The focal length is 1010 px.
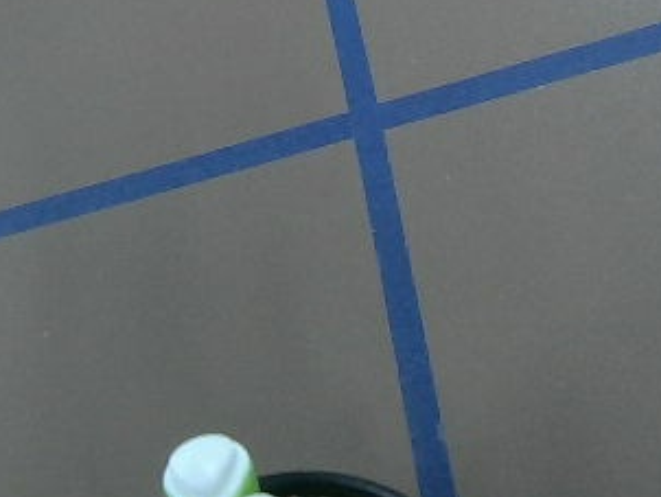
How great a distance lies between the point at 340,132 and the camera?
13.13 inches

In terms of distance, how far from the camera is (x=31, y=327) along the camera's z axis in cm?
34.5

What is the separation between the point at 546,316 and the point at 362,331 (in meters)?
0.055

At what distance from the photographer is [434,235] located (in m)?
0.313

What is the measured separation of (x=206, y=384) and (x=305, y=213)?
0.201 feet

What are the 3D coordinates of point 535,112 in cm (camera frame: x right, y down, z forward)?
(6.5, -4.3, 31.6)

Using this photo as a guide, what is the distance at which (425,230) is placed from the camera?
1.031 feet

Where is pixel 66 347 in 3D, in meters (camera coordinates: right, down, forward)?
(-0.086, 0.032, 0.338)

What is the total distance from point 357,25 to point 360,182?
59 mm

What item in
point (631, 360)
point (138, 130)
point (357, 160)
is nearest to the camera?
point (631, 360)

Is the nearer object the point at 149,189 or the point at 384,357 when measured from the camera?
the point at 384,357

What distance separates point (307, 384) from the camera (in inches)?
12.22

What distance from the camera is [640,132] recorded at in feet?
0.996

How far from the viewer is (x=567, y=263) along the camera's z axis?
0.978 ft

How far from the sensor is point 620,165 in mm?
302

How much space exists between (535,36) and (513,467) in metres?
0.136

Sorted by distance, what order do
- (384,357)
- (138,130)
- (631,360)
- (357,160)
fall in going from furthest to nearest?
1. (138,130)
2. (357,160)
3. (384,357)
4. (631,360)

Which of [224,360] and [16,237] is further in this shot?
[16,237]

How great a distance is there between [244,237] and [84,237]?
58mm

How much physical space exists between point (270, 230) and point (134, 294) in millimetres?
49

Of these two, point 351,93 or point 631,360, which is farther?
point 351,93

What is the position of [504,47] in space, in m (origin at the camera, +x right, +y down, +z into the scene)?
(0.057, -0.066, 0.326)

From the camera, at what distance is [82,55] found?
375 millimetres
